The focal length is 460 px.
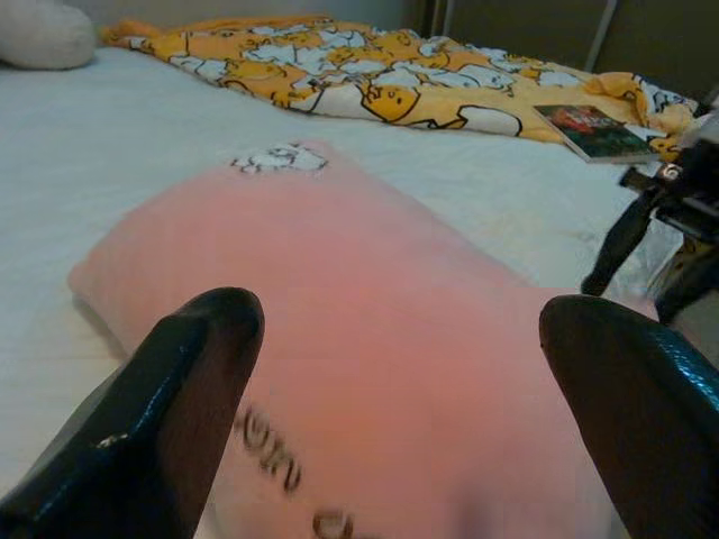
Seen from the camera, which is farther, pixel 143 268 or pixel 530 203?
pixel 530 203

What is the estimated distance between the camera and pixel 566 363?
0.309 feet

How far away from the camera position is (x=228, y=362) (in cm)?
8.3

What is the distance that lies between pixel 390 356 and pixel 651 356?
0.466 ft

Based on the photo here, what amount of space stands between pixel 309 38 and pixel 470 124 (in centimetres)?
64.2

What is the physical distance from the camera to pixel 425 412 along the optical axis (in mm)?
189

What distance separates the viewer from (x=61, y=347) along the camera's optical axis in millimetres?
341

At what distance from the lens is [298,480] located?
6.99 inches

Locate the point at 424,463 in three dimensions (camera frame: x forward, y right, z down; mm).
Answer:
(179, 23, 75)

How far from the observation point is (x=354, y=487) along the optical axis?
0.575ft

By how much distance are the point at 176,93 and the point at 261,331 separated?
87.3 centimetres

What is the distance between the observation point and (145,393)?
0.200 ft

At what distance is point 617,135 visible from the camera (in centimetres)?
83.8

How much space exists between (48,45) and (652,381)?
1106 mm

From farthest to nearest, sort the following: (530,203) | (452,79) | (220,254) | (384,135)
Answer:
(452,79)
(384,135)
(530,203)
(220,254)

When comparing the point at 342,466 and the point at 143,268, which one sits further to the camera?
the point at 143,268

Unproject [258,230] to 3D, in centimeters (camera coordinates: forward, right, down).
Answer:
(28.0, -6.6, -2.5)

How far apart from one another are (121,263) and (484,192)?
0.480 m

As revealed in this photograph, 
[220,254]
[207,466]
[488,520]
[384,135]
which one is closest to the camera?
[207,466]

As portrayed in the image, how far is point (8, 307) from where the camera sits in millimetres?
368

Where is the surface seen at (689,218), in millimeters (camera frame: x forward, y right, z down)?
(227, 161, -27)

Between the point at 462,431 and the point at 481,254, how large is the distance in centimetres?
14.5

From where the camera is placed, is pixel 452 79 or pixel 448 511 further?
pixel 452 79
